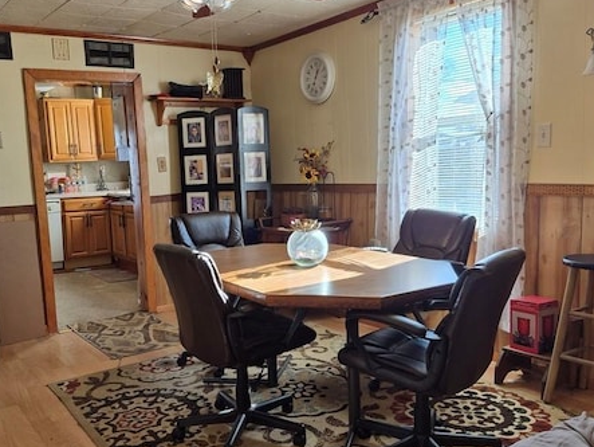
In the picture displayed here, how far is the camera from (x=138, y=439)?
2586mm

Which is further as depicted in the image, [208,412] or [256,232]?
[256,232]

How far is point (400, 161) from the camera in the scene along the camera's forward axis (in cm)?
402

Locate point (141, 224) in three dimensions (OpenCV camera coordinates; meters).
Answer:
(-1.41, 0.01, 4.93)

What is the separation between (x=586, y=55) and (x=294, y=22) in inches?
90.8

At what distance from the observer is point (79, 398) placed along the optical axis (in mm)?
3085

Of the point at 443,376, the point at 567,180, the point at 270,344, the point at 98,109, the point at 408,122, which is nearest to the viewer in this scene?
the point at 443,376

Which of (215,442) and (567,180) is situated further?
(567,180)

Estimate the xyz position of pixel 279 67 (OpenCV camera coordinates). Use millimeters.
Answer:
(-168, -1437, 5179)

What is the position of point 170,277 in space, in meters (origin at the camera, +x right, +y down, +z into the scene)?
(-0.56, 0.24, 2.42)

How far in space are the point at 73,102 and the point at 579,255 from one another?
634 cm

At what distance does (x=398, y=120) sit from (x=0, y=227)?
3097mm

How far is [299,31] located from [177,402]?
329cm

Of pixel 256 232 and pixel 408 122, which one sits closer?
pixel 408 122

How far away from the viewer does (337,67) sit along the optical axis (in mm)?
4562

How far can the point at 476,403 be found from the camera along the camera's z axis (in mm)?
2924

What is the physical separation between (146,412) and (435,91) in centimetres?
271

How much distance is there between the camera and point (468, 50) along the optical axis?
3.53 meters

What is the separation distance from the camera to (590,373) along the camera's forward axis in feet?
10.2

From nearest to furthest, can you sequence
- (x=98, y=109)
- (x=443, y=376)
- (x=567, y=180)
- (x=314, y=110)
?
(x=443, y=376) → (x=567, y=180) → (x=314, y=110) → (x=98, y=109)

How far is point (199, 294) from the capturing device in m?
2.31

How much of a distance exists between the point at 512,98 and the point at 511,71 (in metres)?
0.15

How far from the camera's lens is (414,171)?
400cm
